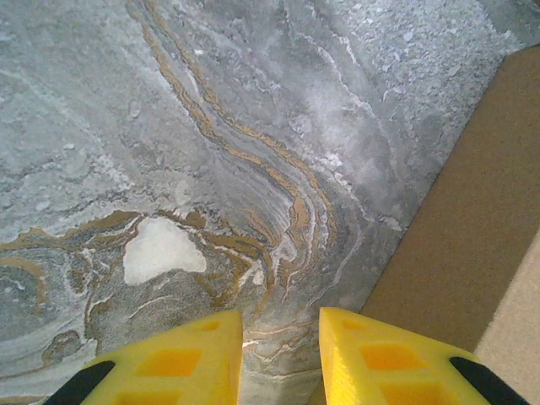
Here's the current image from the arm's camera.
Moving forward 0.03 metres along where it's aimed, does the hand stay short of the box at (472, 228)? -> no
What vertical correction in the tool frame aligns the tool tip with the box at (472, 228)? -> 0.023 metres up
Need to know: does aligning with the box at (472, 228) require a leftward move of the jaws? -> no
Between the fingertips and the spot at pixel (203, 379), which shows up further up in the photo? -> the fingertips
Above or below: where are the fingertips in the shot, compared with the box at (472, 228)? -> below
